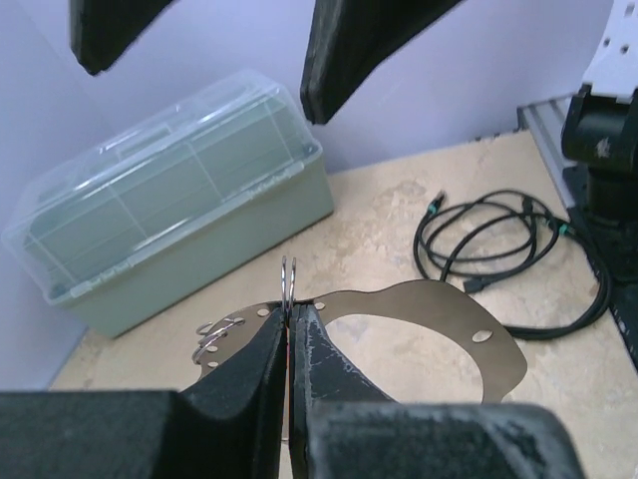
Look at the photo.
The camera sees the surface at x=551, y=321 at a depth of 40.6 centimeters.
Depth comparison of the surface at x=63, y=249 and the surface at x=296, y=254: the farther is the surface at x=296, y=254.
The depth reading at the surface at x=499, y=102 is 69.6 centimeters.
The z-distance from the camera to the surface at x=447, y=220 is 56.7 centimeters.
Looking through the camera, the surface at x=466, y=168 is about 64.2 centimeters away.
